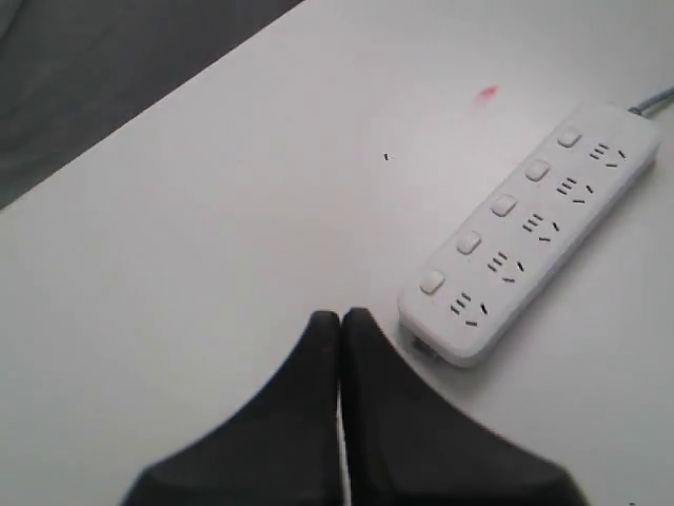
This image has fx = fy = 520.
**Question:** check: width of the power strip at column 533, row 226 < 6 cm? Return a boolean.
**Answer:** False

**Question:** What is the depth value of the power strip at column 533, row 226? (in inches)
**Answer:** I'd say 15.3 in.

